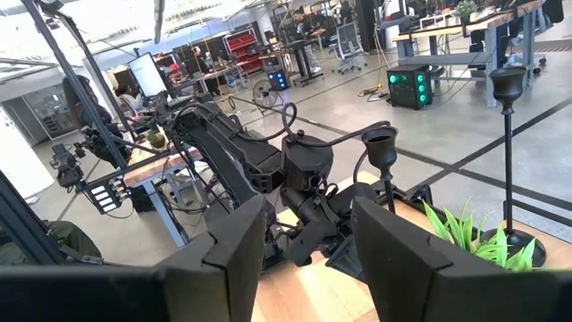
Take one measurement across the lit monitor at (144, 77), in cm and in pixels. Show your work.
Real size ≈ 26.8 cm
Edges: (136, 82), (158, 70)
Size in pixels = √((158 - 136)² + (82 - 70)²) = 25 px
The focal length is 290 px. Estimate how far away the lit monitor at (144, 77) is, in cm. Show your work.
Depth = focal length · real size / size in pixels = 290 · 26.8 / 25 = 310.9 cm
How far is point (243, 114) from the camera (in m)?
5.281
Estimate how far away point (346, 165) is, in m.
2.820
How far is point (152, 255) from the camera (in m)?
2.238
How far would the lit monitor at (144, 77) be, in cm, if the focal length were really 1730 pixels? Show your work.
Depth = focal length · real size / size in pixels = 1730 · 26.8 / 25 = 1854.6 cm
